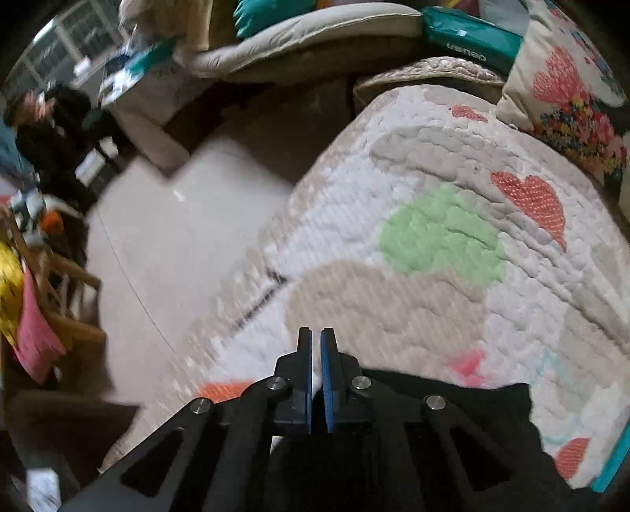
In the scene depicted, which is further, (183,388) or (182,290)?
(182,290)

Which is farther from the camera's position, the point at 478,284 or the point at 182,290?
the point at 182,290

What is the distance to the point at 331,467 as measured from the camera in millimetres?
106

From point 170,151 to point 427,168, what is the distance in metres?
1.015

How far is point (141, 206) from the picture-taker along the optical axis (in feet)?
2.715

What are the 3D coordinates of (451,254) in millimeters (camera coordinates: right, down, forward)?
(98, -12, 149)

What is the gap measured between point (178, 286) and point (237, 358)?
0.578 m

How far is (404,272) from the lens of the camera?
0.153m

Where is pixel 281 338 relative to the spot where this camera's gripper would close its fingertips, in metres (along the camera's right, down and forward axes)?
(-0.021, 0.009, 0.031)

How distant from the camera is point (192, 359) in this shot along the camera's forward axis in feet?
0.618

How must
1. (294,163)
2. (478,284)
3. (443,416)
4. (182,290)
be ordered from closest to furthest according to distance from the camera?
(443,416)
(478,284)
(182,290)
(294,163)

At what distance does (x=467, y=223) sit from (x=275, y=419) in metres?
0.177

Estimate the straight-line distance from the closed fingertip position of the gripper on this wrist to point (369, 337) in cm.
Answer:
3.8

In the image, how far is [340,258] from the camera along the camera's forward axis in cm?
16.9

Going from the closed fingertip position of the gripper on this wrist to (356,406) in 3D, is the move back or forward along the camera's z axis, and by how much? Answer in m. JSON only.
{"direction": "back", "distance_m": 0.058}

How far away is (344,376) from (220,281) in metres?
0.585

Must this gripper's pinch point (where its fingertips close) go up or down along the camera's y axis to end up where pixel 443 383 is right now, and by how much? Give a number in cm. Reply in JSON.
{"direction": "down", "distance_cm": 3.2}

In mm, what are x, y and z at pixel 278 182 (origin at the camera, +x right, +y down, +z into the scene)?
(-100, -267, 693)

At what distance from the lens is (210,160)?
0.818 meters

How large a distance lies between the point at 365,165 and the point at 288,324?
150 mm

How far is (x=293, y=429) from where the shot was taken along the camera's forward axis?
65mm

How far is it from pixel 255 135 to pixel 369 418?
0.970 meters

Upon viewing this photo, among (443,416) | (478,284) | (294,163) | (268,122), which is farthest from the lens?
(268,122)

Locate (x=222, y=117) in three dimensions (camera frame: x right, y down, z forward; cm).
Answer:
(-39.5, -67.9, 86.0)

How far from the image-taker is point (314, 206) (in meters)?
0.201

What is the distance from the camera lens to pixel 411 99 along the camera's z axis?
0.729 ft

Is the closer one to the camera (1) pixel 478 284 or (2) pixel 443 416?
(2) pixel 443 416
